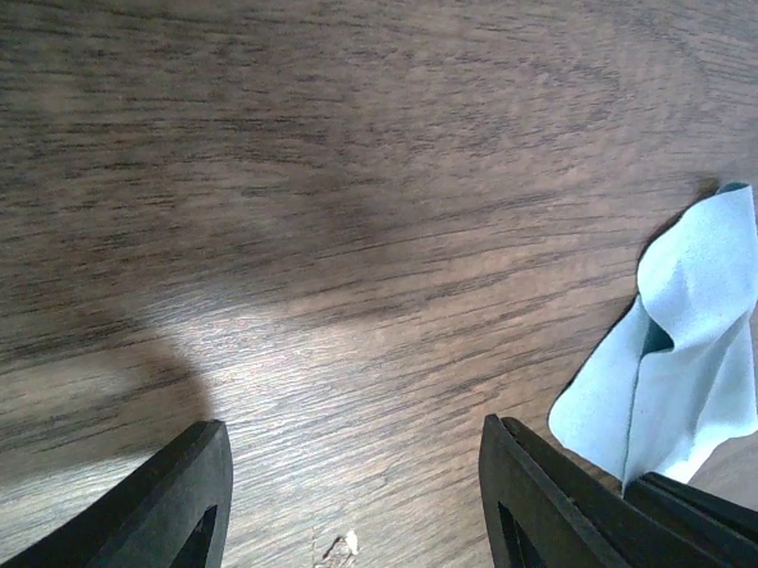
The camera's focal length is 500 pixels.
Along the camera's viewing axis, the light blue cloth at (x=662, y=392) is 184 millimetres out.
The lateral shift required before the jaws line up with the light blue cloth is 114 millimetres right.
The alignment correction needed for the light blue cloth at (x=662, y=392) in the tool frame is 114 millimetres right and 48 millimetres down.
